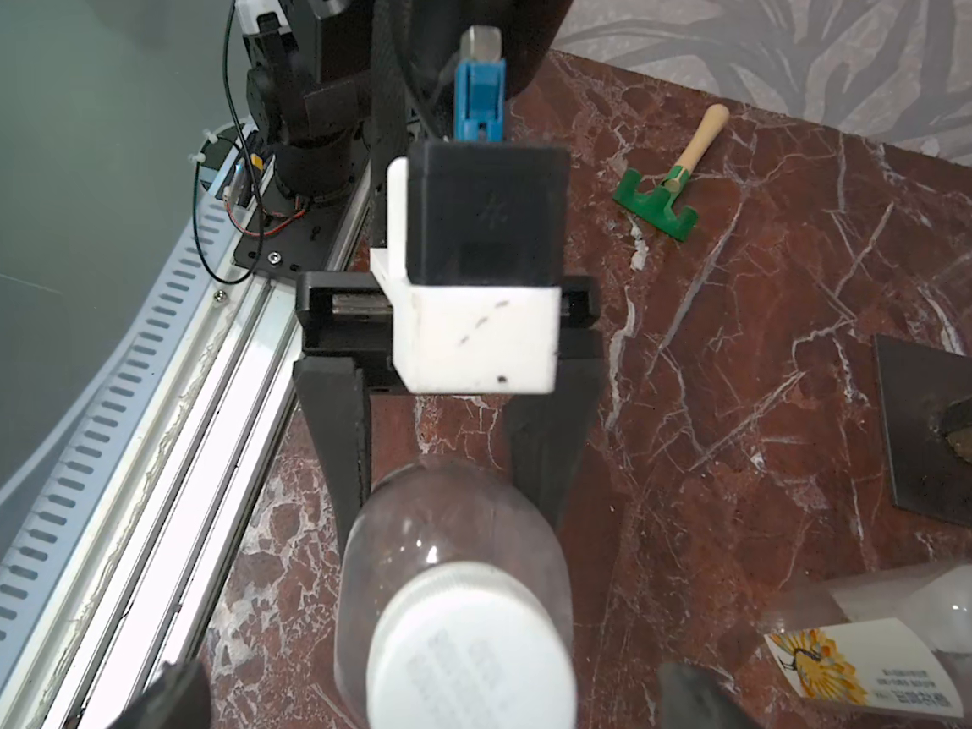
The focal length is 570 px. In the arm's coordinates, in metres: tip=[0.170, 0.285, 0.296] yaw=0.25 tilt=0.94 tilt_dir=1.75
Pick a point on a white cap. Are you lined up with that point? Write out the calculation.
White cap: pixel (473, 684)
Where the gripper would land if lowered straight down: (426, 687)
Gap right in the image ≈ 0.009 m
Gap up in the image ≈ 0.000 m
Image right, in the arm's axes = (cos(yaw), sin(yaw)) = (cos(0.25), sin(0.25)) = (0.969, 0.247)
Image up, in the arm's axes = (-sin(yaw), cos(yaw)) = (-0.247, 0.969)
Move = gap right * image right + gap up * image up = 0.009 * (0.969, 0.247) + 0.000 * (-0.247, 0.969) = (0.009, 0.002) m
Target = tip + move = (0.170, 0.285) + (0.009, 0.002) = (0.179, 0.287) m
Length of the move = sqrt(0.009^2 + 0.002^2) = 0.009 m
Lined up (within 0.02 m)? 0.009 < 0.02, so yes
